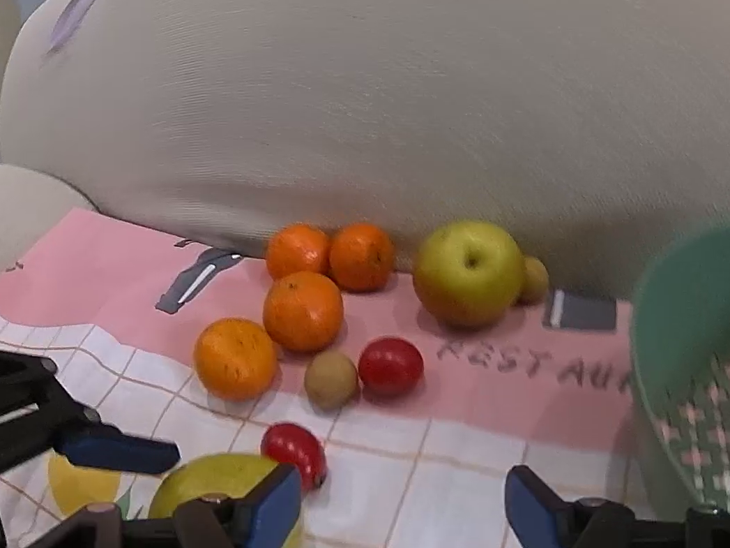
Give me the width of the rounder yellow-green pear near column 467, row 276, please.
6.0 centimeters
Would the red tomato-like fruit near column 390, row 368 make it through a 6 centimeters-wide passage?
yes
